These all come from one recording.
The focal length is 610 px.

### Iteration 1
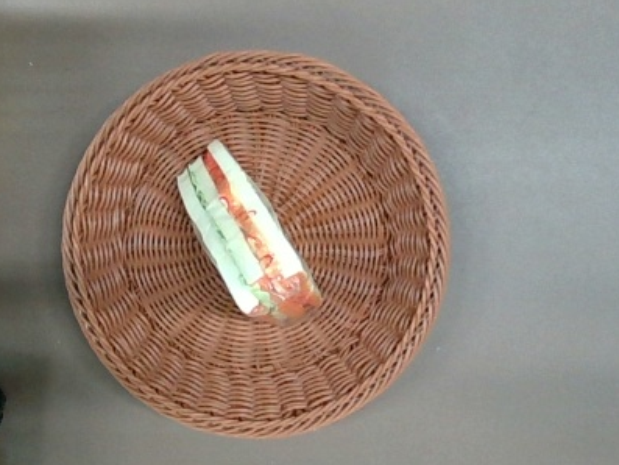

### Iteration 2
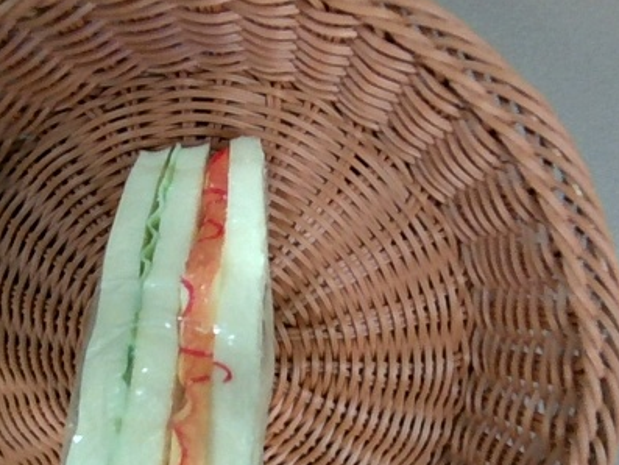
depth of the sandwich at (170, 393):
15.7 cm.
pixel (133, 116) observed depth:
22.9 cm.
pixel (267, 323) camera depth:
19.3 cm.
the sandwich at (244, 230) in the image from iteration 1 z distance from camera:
41.1 cm.
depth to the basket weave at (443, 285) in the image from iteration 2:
24.3 cm.
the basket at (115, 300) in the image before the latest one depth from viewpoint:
47.9 cm.
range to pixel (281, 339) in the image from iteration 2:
23.9 cm.
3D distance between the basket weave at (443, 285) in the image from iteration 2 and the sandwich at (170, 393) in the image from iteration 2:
12.5 cm.
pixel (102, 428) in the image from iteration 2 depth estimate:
15.2 cm.
